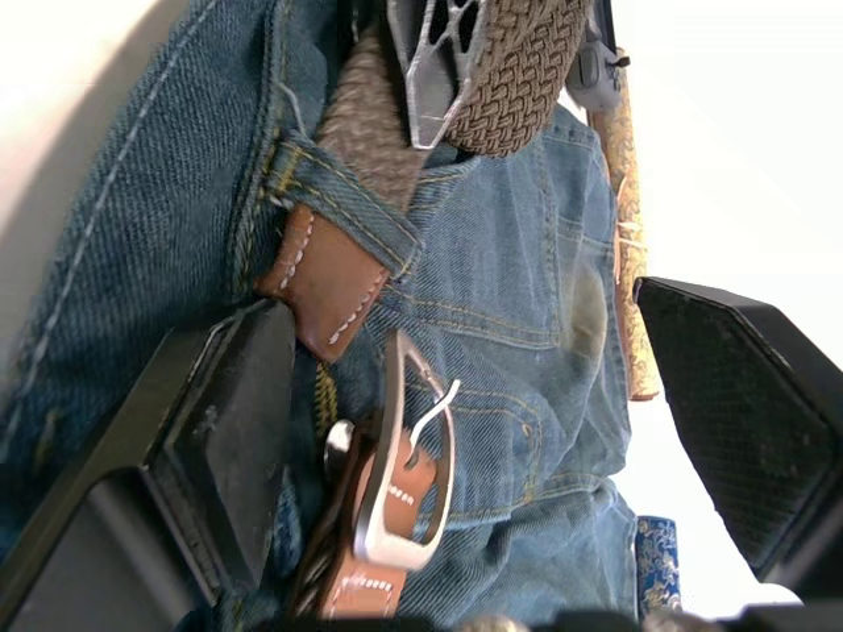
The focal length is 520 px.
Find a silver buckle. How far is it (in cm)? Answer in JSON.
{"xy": [378, 545], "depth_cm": 9.5}
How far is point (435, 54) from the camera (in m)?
0.112
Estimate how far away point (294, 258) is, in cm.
10.0
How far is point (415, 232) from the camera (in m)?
0.115
